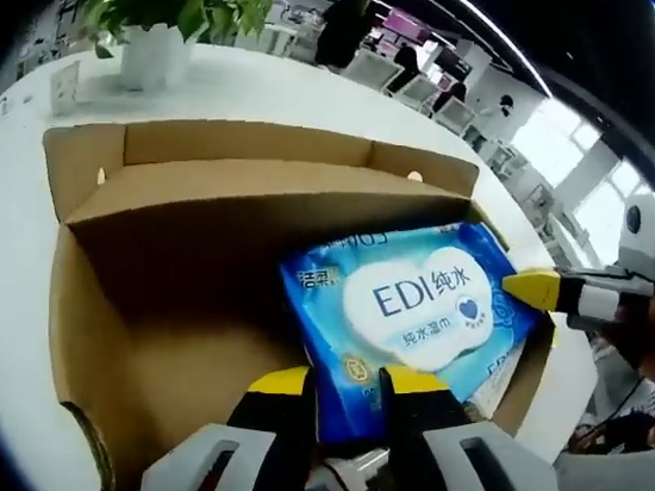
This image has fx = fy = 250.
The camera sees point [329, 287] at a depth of 0.128 m.
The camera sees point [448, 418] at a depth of 0.059 m.
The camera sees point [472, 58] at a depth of 4.223 m.
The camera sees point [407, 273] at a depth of 0.145 m.
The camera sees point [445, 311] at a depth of 0.133 m.
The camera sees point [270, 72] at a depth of 0.536 m.
